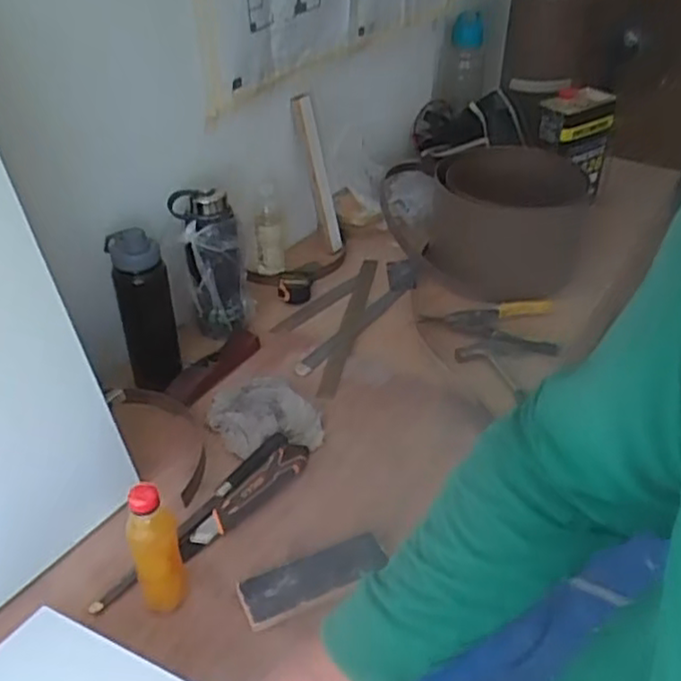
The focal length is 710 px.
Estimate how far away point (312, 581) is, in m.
0.827
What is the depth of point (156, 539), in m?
0.754
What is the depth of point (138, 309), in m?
1.055
